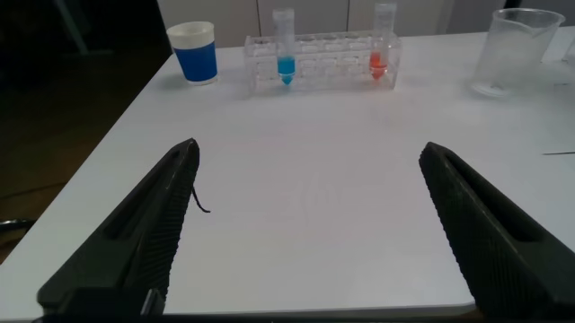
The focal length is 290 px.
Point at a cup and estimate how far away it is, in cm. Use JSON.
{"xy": [190, 35], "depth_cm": 45.4}
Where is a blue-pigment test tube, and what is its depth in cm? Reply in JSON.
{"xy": [282, 14], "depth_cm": 41.3}
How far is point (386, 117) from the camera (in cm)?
40.4
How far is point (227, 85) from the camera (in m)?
0.513
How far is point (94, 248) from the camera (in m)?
0.067
